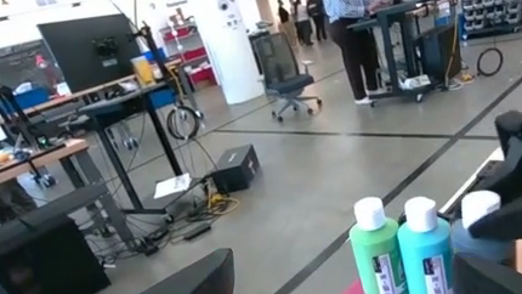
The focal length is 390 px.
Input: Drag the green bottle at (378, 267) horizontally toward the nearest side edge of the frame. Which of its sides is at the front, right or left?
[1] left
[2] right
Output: [2]
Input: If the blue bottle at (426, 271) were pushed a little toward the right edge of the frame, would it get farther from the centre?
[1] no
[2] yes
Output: [2]
